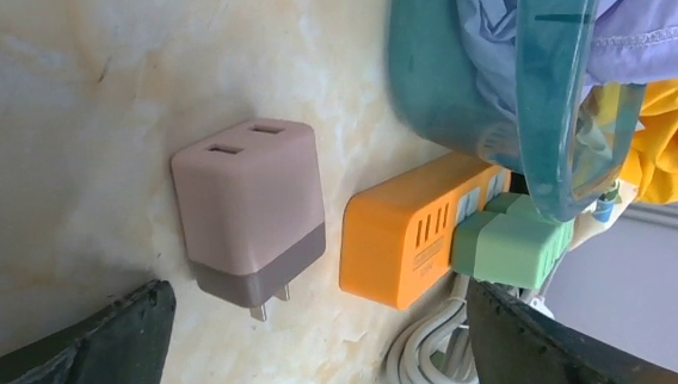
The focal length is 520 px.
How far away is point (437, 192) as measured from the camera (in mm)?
249

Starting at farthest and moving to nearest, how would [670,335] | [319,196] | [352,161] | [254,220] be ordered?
[670,335] > [352,161] > [319,196] > [254,220]

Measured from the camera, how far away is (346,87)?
213 mm

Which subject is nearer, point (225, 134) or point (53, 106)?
point (53, 106)

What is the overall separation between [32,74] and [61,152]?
0.018 meters

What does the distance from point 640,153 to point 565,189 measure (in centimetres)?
47.0

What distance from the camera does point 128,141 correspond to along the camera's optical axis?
0.430ft

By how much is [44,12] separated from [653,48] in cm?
28.0

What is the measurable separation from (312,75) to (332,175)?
45mm

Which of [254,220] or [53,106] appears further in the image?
[254,220]

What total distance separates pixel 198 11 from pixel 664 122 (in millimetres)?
534

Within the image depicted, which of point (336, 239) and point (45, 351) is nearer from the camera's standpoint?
point (45, 351)

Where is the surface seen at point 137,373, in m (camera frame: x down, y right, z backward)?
(0.043, -0.047, -0.116)

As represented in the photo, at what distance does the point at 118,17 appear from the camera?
0.123 metres

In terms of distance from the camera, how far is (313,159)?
0.515ft

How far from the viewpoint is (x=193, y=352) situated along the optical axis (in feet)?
0.547

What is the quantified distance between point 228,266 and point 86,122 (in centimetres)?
5.1

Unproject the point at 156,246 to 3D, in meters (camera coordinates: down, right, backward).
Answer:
(0.016, -0.052, -0.145)

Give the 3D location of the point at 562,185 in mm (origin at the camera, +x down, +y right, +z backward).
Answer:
(-2, 81, -191)

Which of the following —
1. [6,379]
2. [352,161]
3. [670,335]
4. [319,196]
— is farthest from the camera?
[670,335]

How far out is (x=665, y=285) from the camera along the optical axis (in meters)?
0.849

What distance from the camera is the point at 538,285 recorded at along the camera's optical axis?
25.4 cm

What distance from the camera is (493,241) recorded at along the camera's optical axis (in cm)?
25.8
